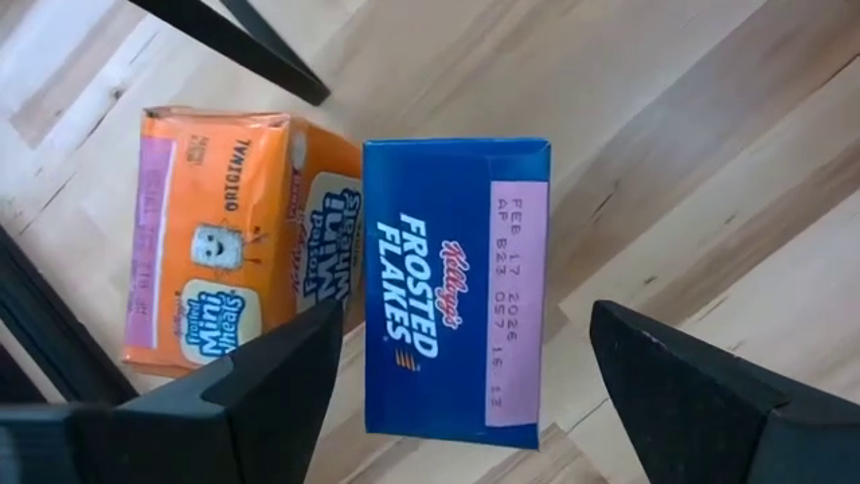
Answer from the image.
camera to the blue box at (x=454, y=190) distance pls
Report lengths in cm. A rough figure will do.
The camera is 10cm from the blue box at (x=454, y=190).
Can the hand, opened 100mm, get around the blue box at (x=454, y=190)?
Yes
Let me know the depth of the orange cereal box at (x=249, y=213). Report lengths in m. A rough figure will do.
It's 0.10m away.
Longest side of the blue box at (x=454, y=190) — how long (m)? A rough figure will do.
It's about 0.07m long.
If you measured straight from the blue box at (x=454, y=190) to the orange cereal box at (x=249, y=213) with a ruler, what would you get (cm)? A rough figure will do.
Close to 5cm.
